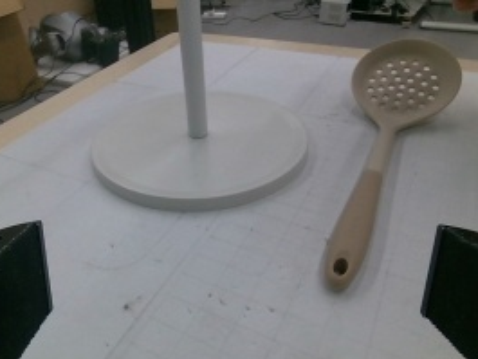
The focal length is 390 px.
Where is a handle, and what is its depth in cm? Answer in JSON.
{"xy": [352, 233], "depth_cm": 26.4}
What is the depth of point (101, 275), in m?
0.27
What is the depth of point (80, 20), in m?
2.49
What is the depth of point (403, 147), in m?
0.37
